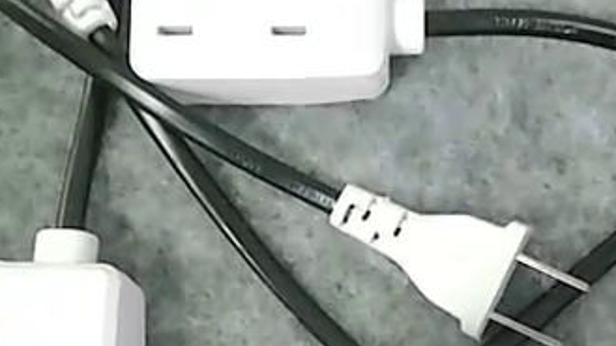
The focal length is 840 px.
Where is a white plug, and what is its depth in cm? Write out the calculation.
Location: (246, 15)
Edges: (130, 15), (423, 20)
Size in pixels = √((423 − 130)² + (20 − 15)²) = 293 px
Real size ≈ 5.7 cm
Depth = focal length × real size ÷ size in pixels = 840 × 5.7 ÷ 293 = 16.3 cm
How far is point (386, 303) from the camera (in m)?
0.175
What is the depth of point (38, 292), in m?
0.161
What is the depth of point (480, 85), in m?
0.180
